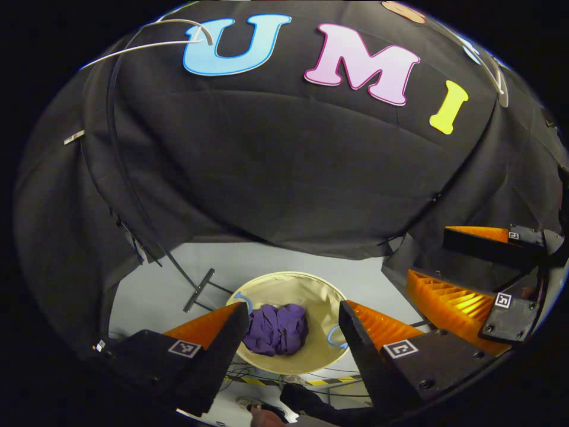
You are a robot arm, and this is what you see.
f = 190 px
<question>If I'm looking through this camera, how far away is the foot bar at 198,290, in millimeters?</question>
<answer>640 mm or so.</answer>
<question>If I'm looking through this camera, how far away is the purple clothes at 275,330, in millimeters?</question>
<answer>434 mm or so.</answer>
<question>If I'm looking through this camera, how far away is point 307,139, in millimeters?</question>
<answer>479 mm or so.</answer>
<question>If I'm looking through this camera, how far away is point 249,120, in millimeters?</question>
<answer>443 mm or so.</answer>
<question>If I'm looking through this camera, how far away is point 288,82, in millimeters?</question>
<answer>352 mm or so.</answer>
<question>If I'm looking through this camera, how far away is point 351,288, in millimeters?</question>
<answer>711 mm or so.</answer>
